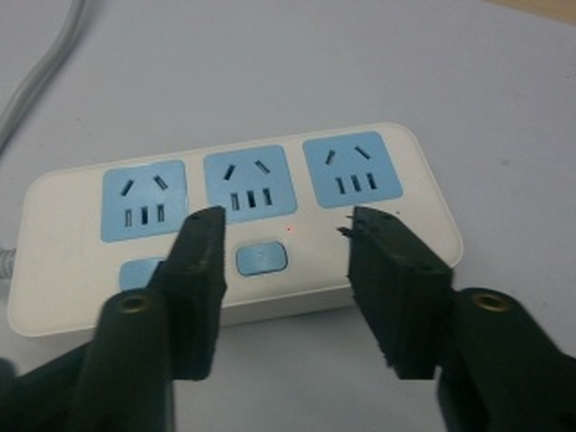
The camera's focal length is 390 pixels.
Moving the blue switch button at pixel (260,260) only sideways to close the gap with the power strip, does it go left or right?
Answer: left
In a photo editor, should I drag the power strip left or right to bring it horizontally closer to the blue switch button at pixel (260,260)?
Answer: right
